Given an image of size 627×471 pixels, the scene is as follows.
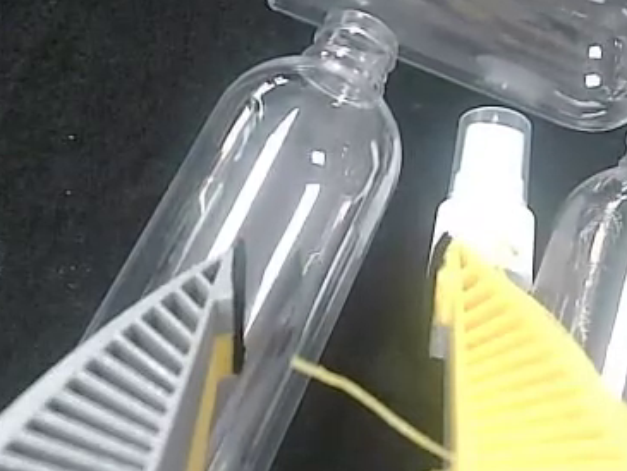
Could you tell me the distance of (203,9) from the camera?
19.6 centimetres

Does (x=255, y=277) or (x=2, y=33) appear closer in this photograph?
(x=255, y=277)

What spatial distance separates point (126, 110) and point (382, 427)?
0.094 metres

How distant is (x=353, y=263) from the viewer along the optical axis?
165 mm

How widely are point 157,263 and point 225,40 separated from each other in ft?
0.222

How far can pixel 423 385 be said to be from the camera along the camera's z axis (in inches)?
7.11

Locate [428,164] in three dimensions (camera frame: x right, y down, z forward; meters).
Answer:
(0.029, -0.018, 0.194)

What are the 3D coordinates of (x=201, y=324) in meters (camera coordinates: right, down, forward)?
(-0.015, 0.012, 0.108)

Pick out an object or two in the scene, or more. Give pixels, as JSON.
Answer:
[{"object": "capless clear bottle", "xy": [280, 217]}]

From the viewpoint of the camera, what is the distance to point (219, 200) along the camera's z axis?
0.153 m

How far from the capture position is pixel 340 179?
15.6cm

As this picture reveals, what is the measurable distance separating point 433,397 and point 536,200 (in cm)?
5.5

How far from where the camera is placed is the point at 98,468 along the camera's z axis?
0.084 meters

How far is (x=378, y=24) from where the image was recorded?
0.168m

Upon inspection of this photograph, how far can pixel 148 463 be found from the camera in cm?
8.5

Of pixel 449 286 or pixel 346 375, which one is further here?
pixel 346 375

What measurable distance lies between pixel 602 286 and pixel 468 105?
63mm
